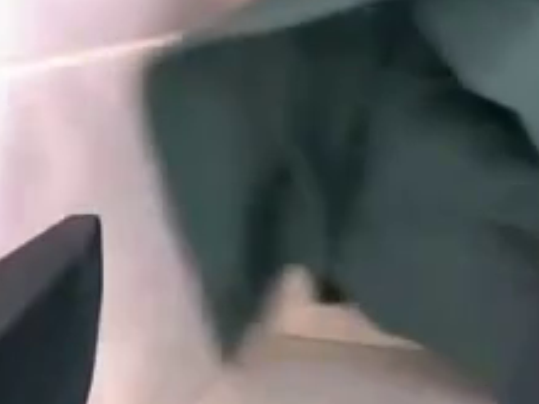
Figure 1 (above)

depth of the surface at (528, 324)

9.3 centimetres

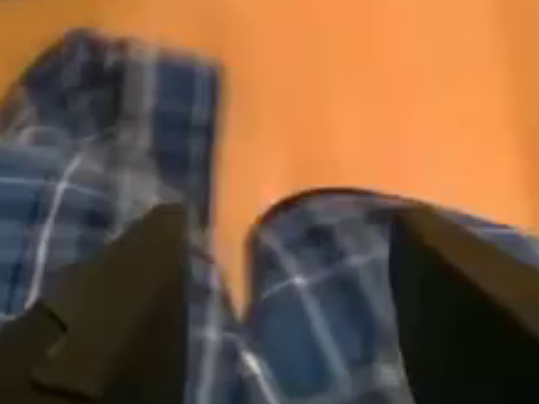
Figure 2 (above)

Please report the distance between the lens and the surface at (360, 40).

46.6 centimetres

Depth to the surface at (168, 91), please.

40.3 centimetres

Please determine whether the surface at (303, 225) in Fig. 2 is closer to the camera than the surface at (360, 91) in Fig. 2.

Yes

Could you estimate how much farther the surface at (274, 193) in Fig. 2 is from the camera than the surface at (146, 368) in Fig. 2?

35.0 centimetres

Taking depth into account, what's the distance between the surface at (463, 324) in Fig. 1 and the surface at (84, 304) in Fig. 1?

22.2 centimetres

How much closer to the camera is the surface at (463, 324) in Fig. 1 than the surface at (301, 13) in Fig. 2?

16.7 centimetres

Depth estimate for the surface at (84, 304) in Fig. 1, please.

9.2 centimetres

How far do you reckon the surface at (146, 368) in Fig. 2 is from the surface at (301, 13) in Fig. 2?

40.5 centimetres

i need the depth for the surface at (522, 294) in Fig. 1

9.4 centimetres

